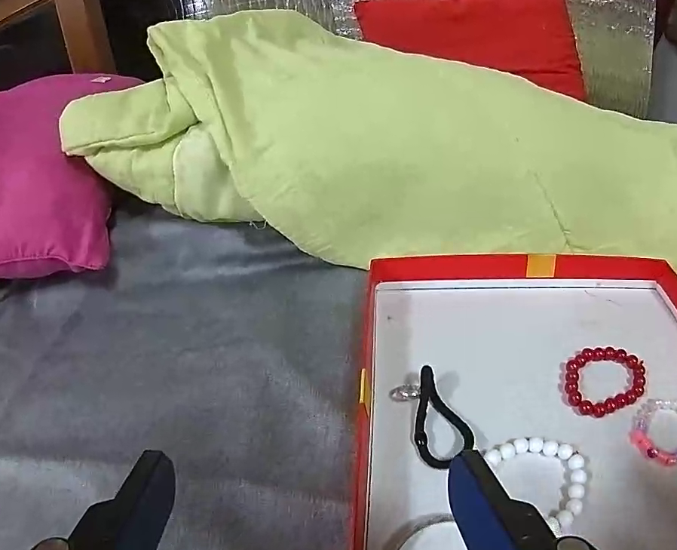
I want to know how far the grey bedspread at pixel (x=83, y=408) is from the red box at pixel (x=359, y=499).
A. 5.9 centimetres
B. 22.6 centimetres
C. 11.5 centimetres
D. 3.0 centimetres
B

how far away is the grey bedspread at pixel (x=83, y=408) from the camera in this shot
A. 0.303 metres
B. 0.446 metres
A

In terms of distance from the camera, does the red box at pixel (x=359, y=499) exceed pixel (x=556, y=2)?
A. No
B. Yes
A

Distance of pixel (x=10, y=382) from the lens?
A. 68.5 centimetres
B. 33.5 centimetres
B

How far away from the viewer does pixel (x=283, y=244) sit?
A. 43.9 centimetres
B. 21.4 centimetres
A

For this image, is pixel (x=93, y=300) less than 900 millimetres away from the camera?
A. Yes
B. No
A

